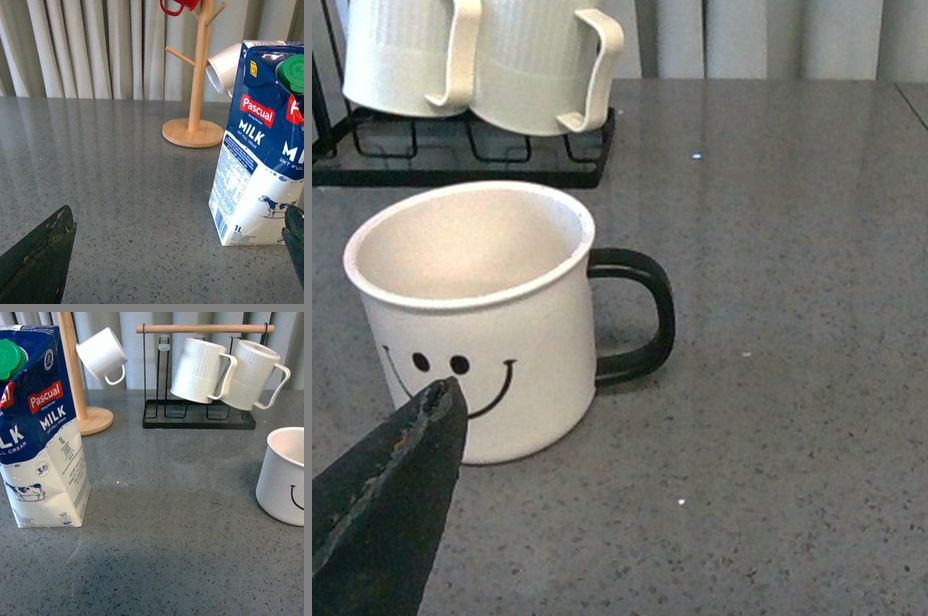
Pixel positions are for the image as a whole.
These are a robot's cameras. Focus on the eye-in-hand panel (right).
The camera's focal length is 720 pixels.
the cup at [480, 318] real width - 110 mm
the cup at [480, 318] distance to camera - 246 mm
